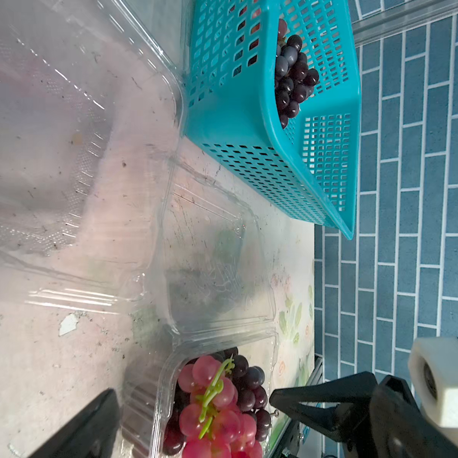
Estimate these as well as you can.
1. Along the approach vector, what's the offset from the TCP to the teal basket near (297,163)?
roughly 5.1 in
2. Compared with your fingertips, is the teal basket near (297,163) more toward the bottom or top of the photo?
top
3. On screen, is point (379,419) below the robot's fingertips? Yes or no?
yes
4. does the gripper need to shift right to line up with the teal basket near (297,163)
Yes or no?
yes
